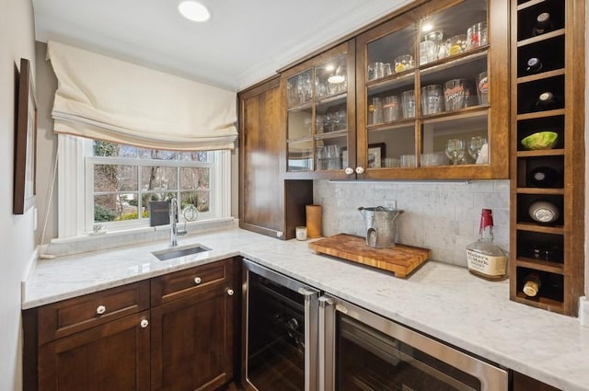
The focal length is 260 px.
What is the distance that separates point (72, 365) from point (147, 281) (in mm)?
443

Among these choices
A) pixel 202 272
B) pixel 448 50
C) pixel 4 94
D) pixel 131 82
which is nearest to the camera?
pixel 4 94

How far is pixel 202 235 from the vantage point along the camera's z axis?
2266 mm

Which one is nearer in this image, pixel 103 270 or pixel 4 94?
pixel 4 94

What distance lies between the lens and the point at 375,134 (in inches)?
56.9

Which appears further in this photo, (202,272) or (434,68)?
(202,272)

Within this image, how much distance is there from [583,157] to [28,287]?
225 centimetres

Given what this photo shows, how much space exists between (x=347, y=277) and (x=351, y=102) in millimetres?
980

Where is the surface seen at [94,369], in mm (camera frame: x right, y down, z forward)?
(-958, 833, 1232)

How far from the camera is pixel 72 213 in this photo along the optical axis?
1.70 meters

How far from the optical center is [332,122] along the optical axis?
1.69 meters

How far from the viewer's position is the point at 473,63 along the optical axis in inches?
43.9

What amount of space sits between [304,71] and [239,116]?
934 millimetres

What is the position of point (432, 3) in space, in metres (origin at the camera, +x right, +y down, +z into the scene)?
(0.64, -0.90, 1.20)

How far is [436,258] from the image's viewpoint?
1.51 metres

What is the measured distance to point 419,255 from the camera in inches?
55.4

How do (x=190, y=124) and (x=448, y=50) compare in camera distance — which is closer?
(x=448, y=50)

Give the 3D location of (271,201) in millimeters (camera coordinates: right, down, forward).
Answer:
(-189, 54, 2160)

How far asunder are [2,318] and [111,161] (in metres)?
1.47

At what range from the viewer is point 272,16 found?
5.09 ft

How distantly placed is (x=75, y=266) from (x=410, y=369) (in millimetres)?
1767

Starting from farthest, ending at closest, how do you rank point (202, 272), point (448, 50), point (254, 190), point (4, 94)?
point (254, 190)
point (202, 272)
point (448, 50)
point (4, 94)

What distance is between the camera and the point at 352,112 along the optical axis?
4.93 ft
